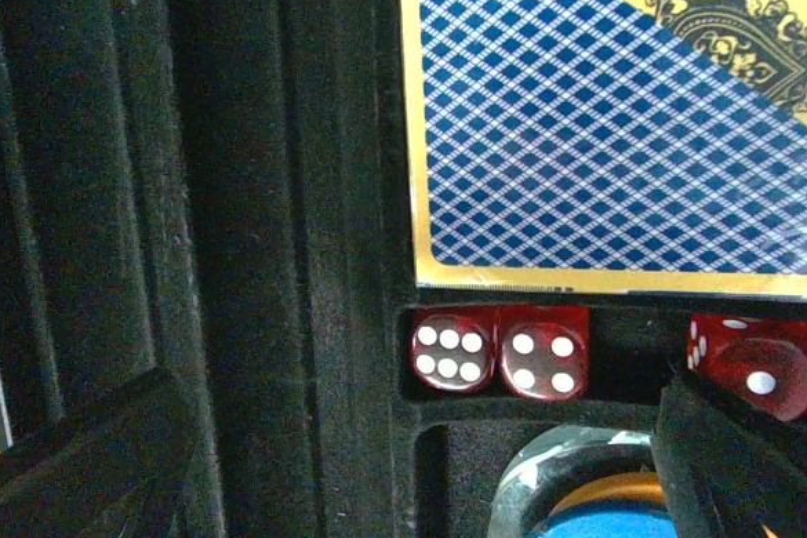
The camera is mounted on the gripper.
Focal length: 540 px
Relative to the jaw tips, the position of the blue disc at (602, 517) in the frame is lower.
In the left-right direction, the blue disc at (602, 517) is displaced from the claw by 3.4 cm right.
